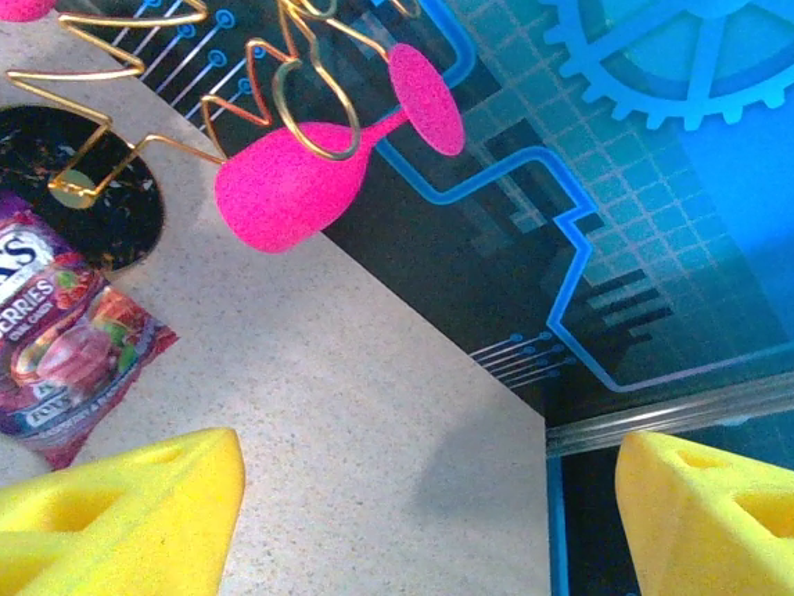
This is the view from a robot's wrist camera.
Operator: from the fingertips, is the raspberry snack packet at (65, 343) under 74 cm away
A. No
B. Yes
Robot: B.
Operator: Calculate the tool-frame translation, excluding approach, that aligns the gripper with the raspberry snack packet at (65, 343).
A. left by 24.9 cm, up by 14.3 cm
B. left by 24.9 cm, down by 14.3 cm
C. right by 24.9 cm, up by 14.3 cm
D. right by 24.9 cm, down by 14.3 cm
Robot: B.
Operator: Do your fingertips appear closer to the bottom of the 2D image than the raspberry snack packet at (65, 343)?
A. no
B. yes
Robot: B.
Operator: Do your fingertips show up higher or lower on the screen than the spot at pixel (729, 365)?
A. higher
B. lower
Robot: B.
